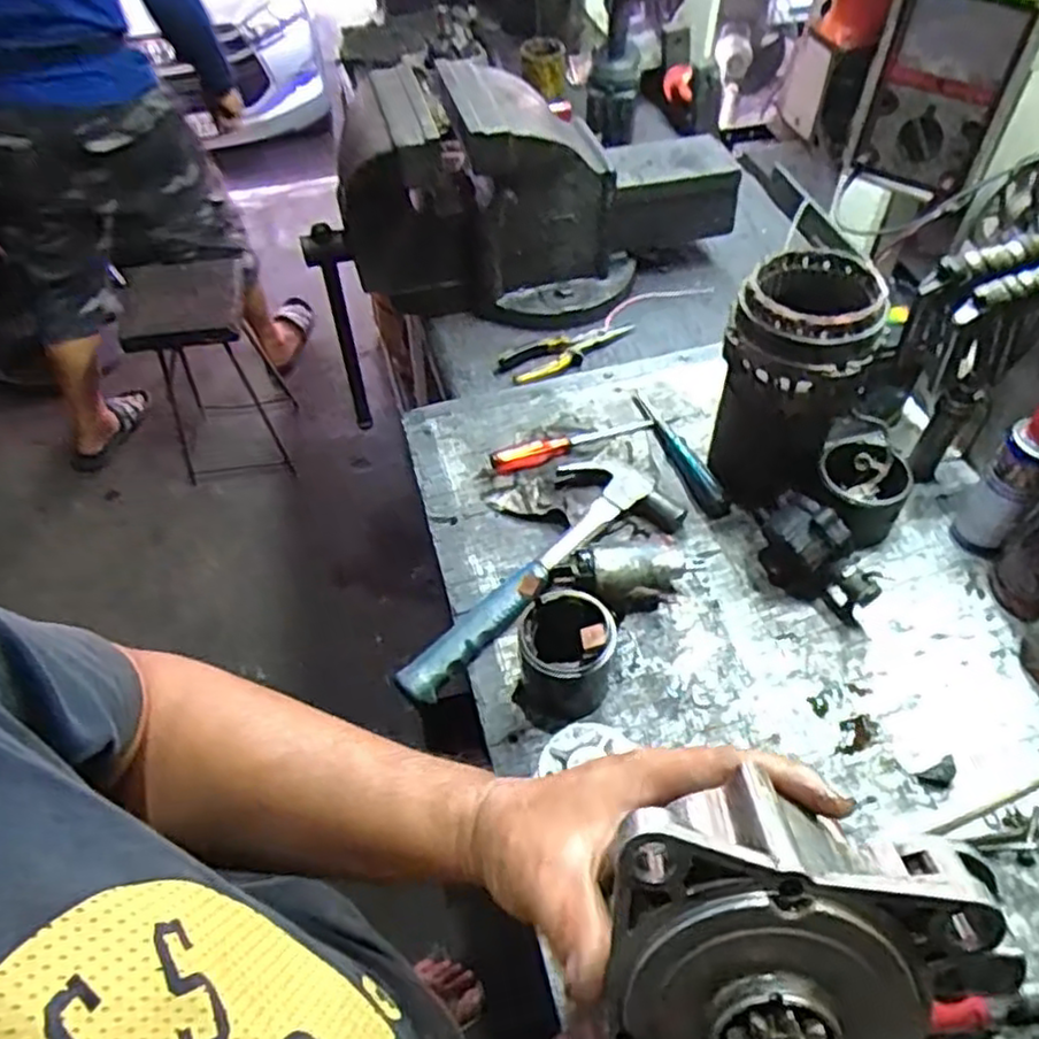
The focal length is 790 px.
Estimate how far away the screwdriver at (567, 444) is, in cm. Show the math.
Opposite edges: (490, 466), (652, 423)
True size across the view ≈ 18.4 cm
Size in pixels = √((652 - 490)² + (466 - 423)²) = 168 px
Distance = focal length × true size / size in pixels = 790 × 18.4 / 168 = 86.5 cm
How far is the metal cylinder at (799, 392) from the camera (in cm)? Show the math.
Opposite edges: (842, 251), (731, 502)
True size across the view ≈ 26.6 cm
Size in pixels = √((842 - 731)² + (502 - 251)²) = 274 px
Distance = focal length × true size / size in pixels = 790 × 26.6 / 274 = 76.7 cm
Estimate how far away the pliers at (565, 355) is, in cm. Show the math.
Opposite edges: (496, 371), (633, 331)
True size across the view ≈ 18.3 cm
Size in pixels = √((633 - 496)² + (371 - 331)²) = 143 px
Distance = focal length × true size / size in pixels = 790 × 18.3 / 143 = 101.1 cm
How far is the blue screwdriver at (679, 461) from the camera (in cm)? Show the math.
Opposite edges: (638, 395), (719, 519)
True size across the view ≈ 16.2 cm
Size in pixels = √((719 - 638)² + (519 - 395)²) = 148 px
Distance = focal length × true size / size in pixels = 790 × 16.2 / 148 = 86.5 cm
